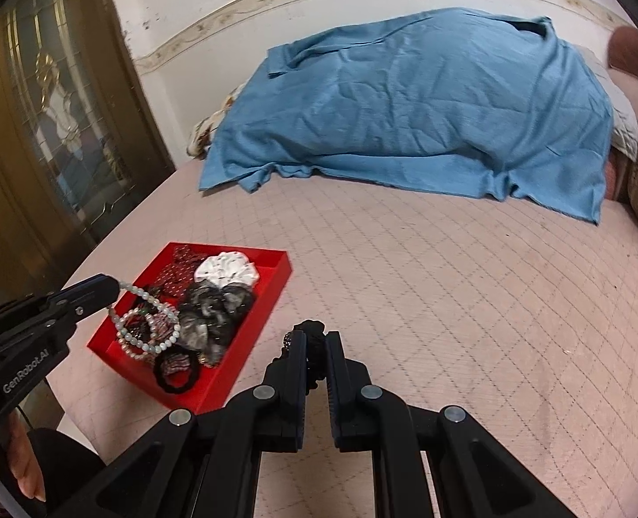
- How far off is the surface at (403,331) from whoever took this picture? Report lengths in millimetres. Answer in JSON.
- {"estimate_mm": 270}
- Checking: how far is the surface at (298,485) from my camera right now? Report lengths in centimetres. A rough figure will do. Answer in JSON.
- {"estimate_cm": 16}
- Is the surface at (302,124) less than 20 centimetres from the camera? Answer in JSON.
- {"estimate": false}
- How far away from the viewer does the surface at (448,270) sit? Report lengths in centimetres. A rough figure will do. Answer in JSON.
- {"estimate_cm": 32}
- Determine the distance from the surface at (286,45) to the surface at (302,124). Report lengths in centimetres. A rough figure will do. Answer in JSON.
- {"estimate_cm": 43}
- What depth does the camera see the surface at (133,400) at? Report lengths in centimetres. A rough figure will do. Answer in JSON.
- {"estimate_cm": 24}
